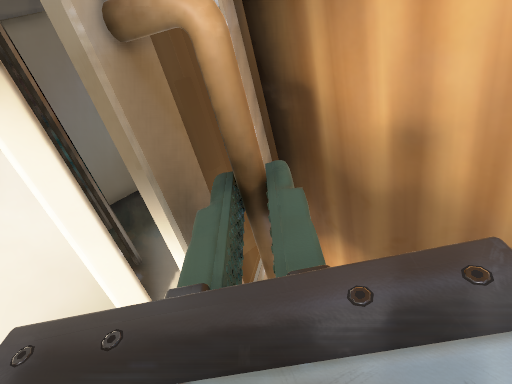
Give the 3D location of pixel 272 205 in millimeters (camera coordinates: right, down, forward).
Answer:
(6, 5, 114)

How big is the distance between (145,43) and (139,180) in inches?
2.25

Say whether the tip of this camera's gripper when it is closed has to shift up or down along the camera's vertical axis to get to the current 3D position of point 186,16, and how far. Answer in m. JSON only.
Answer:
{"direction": "up", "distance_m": 0.053}

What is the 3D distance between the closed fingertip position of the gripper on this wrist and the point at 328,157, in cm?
14.8

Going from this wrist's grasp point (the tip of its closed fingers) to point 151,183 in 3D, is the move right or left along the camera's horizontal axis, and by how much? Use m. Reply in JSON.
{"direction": "left", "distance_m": 0.042}

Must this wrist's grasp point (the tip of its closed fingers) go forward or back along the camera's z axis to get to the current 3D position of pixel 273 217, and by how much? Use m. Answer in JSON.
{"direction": "back", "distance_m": 0.045}

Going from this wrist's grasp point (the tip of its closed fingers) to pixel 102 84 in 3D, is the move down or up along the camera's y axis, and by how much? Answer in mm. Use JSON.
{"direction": "up", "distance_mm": 33}

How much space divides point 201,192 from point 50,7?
0.10 m

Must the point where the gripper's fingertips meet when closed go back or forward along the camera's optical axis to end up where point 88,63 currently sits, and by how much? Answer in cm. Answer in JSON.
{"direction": "back", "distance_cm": 5.0}

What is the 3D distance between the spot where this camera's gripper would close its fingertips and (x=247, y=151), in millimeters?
32

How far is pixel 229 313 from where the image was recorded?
0.06m

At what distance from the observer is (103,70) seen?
105 millimetres

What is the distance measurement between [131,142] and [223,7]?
0.480ft

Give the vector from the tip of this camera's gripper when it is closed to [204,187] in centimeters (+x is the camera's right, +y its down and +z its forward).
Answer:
(-2.7, 0.2, 1.3)

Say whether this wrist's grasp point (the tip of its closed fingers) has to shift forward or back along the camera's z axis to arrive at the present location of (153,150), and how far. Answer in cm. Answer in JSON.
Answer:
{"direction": "back", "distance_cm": 2.6}

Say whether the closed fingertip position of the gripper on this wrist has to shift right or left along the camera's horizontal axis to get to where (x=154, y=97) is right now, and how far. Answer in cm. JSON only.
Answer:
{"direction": "left", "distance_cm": 4.2}

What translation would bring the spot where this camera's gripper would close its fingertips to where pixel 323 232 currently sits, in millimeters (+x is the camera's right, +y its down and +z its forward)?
(78, 50, 196)

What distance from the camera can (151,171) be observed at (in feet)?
0.41

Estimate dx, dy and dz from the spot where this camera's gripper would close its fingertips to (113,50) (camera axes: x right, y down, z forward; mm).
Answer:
(-50, -47, -43)

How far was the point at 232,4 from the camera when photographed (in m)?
0.23
